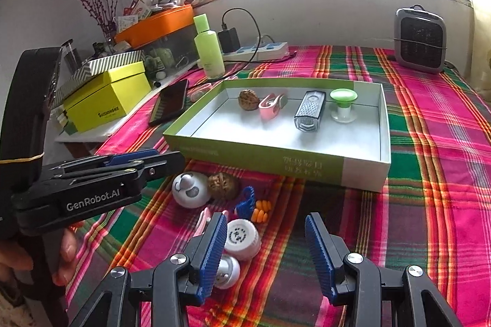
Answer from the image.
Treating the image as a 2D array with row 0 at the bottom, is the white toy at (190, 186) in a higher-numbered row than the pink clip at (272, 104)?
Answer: No
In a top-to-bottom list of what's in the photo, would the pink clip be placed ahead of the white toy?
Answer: Yes
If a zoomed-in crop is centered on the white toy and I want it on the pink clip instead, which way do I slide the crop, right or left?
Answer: Right
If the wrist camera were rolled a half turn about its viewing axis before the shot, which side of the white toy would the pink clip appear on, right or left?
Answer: Left
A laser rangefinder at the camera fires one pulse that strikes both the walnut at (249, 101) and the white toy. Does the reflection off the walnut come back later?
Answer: Yes
